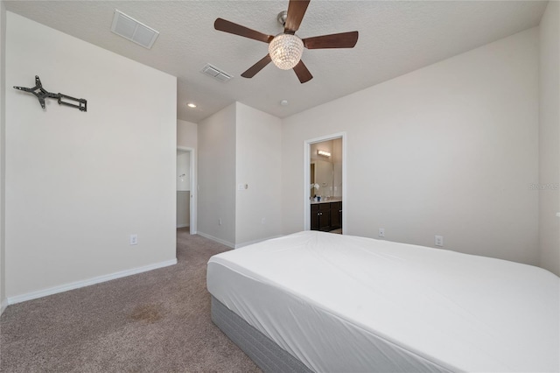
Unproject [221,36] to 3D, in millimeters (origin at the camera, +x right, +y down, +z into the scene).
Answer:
(-605, -1561, 2033)

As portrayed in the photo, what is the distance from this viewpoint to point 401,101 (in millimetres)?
2721

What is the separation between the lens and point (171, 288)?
213 cm

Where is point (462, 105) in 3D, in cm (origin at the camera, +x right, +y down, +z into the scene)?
(211, -94, 227)

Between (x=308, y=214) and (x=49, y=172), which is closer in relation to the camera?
(x=49, y=172)

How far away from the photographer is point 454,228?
2303mm

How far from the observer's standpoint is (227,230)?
372 centimetres

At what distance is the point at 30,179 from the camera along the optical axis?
1.90 m

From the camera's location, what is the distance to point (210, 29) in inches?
77.2

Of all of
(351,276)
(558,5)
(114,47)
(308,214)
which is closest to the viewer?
(351,276)

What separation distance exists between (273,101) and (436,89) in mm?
2342

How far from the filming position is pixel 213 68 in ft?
8.45

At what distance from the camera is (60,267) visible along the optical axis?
2.04m

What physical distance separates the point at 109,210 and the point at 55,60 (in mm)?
1639

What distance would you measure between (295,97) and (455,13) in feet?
6.80

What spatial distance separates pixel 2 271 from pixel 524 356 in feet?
11.2

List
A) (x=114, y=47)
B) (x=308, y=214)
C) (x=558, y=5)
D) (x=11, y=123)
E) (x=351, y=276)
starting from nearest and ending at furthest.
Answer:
(x=351, y=276) → (x=558, y=5) → (x=11, y=123) → (x=114, y=47) → (x=308, y=214)

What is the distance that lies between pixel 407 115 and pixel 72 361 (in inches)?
156

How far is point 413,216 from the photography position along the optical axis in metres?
2.60

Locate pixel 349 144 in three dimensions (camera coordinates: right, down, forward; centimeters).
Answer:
(115, -70, 323)

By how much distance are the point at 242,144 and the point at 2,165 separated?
2661 mm

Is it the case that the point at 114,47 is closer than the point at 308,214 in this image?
Yes

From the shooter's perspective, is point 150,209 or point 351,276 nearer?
point 351,276
